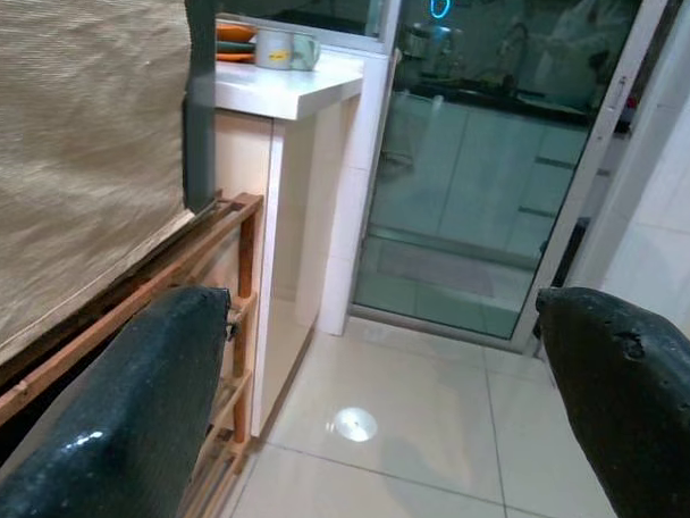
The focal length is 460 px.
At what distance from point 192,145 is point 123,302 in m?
0.19

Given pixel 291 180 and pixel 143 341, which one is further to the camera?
pixel 291 180

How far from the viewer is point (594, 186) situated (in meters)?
1.20

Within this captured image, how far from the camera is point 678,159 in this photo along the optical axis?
1008mm

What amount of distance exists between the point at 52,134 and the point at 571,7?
1.18 m

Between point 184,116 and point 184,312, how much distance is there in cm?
44.9

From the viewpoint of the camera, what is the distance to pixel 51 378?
1.145 ft

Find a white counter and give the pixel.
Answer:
(288,90)

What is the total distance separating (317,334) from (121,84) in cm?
106.6

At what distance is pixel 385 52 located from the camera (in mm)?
1081

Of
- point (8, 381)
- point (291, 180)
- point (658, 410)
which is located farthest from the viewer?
point (291, 180)

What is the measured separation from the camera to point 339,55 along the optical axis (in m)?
1.07

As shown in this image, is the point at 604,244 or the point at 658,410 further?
the point at 604,244

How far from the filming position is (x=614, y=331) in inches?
2.93

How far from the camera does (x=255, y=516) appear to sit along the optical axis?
2.892 feet

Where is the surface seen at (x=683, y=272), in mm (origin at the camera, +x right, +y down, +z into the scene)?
(810, 31, 1088)

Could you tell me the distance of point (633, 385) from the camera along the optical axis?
7.0cm

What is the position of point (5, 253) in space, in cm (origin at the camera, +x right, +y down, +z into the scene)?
(-22.2, -0.3, 30.4)
